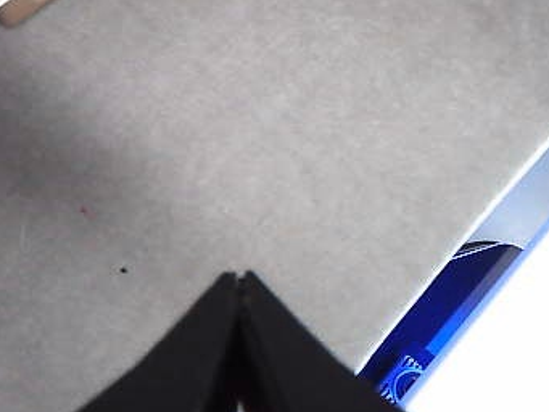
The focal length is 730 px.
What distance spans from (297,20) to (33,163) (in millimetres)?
160

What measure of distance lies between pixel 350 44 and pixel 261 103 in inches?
2.37

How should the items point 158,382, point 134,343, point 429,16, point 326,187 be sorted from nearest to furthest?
point 158,382 → point 134,343 → point 326,187 → point 429,16

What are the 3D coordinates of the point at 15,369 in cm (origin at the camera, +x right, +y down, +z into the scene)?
(-11.9, 7.5, 33.8)

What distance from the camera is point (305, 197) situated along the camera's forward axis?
37.1 centimetres

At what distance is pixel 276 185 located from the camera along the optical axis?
0.371m

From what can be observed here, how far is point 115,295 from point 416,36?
0.691ft

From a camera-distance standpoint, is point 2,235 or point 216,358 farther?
point 2,235

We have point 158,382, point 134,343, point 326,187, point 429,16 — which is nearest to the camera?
point 158,382

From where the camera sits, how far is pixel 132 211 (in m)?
0.361

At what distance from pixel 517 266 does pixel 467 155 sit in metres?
0.060

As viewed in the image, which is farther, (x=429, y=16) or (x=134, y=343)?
(x=429, y=16)

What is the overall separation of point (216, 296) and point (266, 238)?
24.5cm

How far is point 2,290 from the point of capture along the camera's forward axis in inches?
13.61

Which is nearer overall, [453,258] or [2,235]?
[2,235]

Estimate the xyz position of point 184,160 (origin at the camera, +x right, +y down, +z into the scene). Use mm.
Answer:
(-46, -23, 370)

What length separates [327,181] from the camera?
0.373 meters

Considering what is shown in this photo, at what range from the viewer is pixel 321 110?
38.3 centimetres

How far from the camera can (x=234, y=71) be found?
38.4 cm

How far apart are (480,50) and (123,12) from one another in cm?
19.6

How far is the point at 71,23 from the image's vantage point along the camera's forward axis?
38.4 cm

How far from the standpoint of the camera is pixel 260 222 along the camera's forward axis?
0.365 meters

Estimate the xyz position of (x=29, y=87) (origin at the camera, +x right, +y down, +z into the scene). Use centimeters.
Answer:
(-12.8, -6.2, 37.2)
